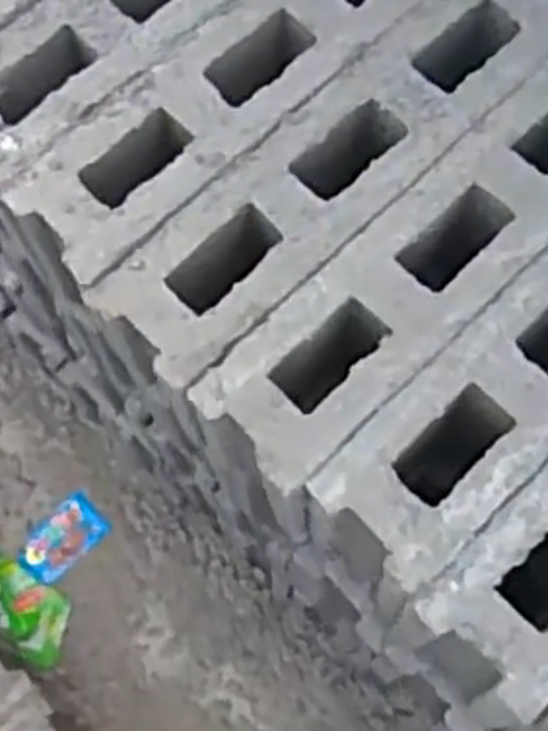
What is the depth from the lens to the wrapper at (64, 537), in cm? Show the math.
Edge pixels: (27, 571), (97, 508)
Actual size across the line of sight ≈ 12.8 cm
Size in the image = sqrt((97 - 27)^2 + (571 - 508)^2) = 94 px
Focal length ≈ 1090 px
Depth = focal length * actual size / size in the image = 1090 * 12.8 / 94 = 148.4 cm
